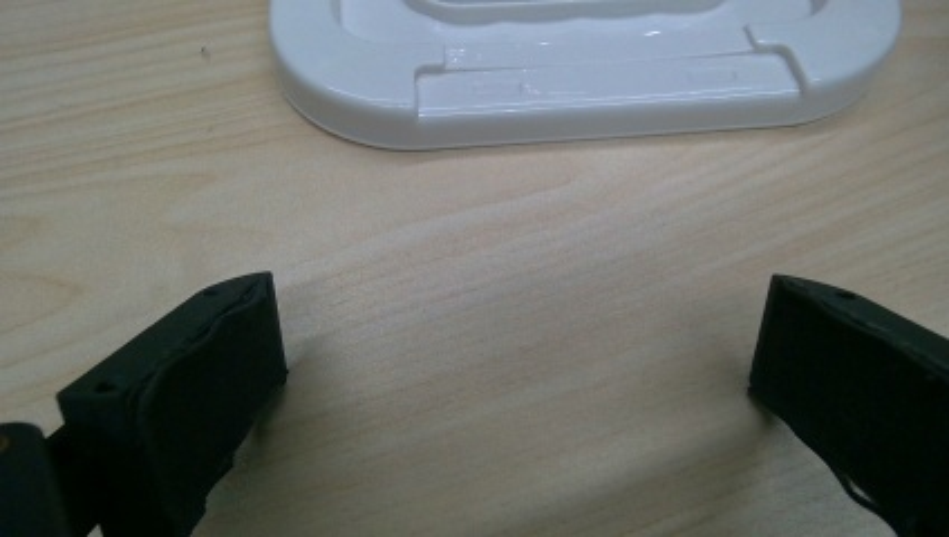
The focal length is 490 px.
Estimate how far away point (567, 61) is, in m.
0.121
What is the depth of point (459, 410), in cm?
9.4
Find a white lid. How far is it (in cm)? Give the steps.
Pixel: (583, 68)
Opposite edges: (278, 74), (871, 74)
Size in pixels = 871 - 278 = 593 px
Physical size ~ 14.7 cm
Distance from the camera = focal length * physical size / size in pixels = 490 * 14.7 / 593 = 12.1 cm
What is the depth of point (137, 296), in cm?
10.5
